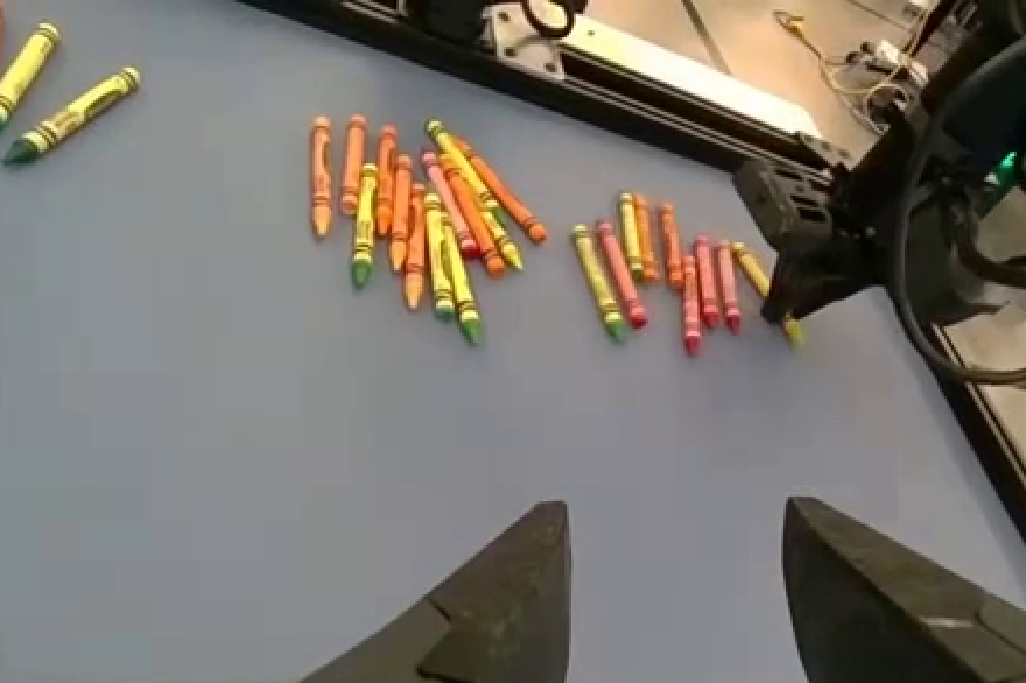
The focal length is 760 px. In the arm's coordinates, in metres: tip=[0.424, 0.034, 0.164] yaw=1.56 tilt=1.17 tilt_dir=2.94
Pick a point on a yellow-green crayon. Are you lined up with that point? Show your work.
Yellow-green crayon: pixel (115, 89)
Going straight down, the gripper lands: below the picture
Offset right in the picture ≈ -0.194 m
Offset up in the picture ≈ 0.290 m
Picture right, in the arm's axes = (cos(yaw), sin(yaw)) = (cos(1.56), sin(1.56)) = (0.011, 1.000)
Picture up, in the arm's axes = (-sin(yaw), cos(yaw)) = (-1.000, 0.011)
Move = offset right * picture right + offset up * picture up = -0.194 * (0.011, 1.000) + 0.290 * (-1.000, 0.011) = (-0.292, -0.191) m
Target = tip + move = (0.424, 0.034) + (-0.292, -0.191) = (0.132, -0.157) m
Length of the move = sqrt((-0.292)^2 + (-0.191)^2) = 0.349 m
Lined up (within 0.02 m)? 0.349 >= 0.02, so no
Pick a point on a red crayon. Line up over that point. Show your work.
Red crayon: pixel (633, 306)
Going straight down, the gripper lands: below the picture
Offset right in the picture ≈ 0.078 m
Offset up in the picture ≈ 0.279 m
Picture right, in the arm's axes = (cos(yaw), sin(yaw)) = (cos(1.56), sin(1.56)) = (0.011, 1.000)
Picture up, in the arm's axes = (-sin(yaw), cos(yaw)) = (-1.000, 0.011)
Move = offset right * picture right + offset up * picture up = 0.078 * (0.011, 1.000) + 0.279 * (-1.000, 0.011) = (-0.278, 0.081) m
Target = tip + move = (0.424, 0.034) + (-0.278, 0.081) = (0.146, 0.115) m
Length of the move = sqrt((-0.278)^2 + 0.081^2) = 0.290 m
Already lined up (within 0.02 m)? 0.290 >= 0.02, so no
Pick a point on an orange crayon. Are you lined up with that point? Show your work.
Orange crayon: pixel (357, 120)
Going straight down, the gripper lands: below the picture
Offset right in the picture ≈ -0.093 m
Offset up in the picture ≈ 0.348 m
Picture right, in the arm's axes = (cos(yaw), sin(yaw)) = (cos(1.56), sin(1.56)) = (0.011, 1.000)
Picture up, in the arm's axes = (-sin(yaw), cos(yaw)) = (-1.000, 0.011)
Move = offset right * picture right + offset up * picture up = -0.093 * (0.011, 1.000) + 0.348 * (-1.000, 0.011) = (-0.349, -0.089) m
Target = tip + move = (0.424, 0.034) + (-0.349, -0.089) = (0.075, -0.055) m
Length of the move = sqrt((-0.349)^2 + (-0.089)^2) = 0.360 m
Lined up (within 0.02 m)? 0.360 >= 0.02, so no
